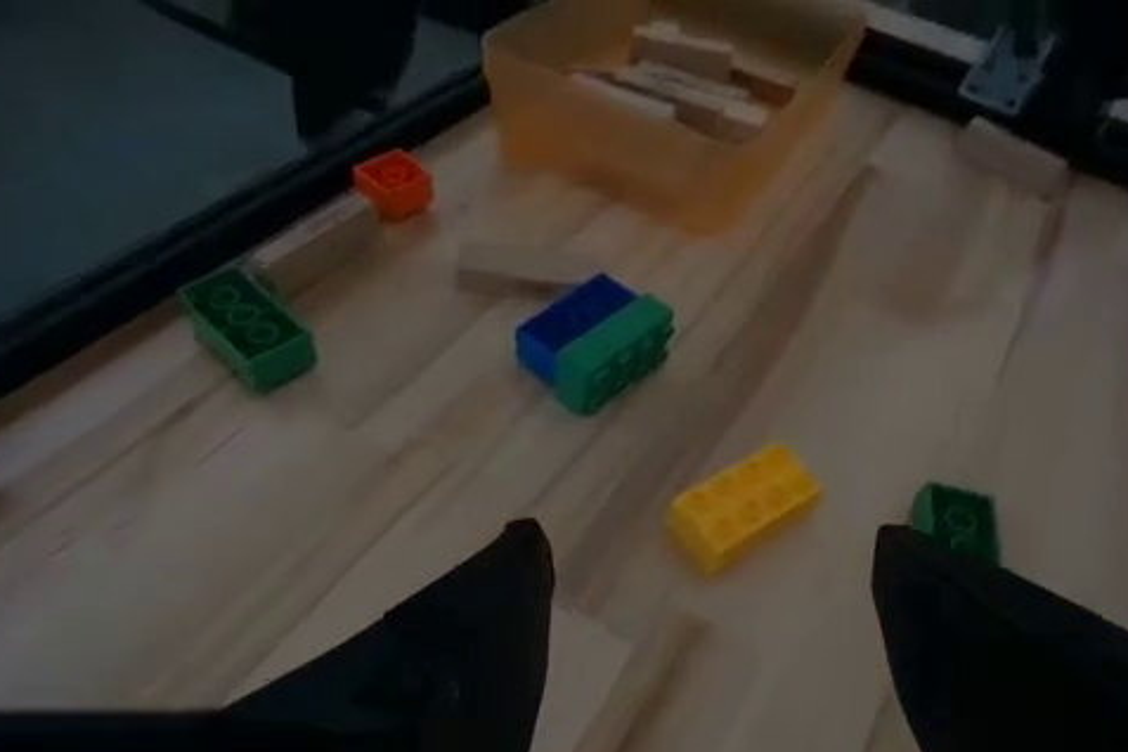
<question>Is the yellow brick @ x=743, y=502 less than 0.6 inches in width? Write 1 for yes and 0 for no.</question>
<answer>0</answer>
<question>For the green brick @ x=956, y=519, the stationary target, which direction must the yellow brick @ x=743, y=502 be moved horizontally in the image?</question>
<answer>right</answer>
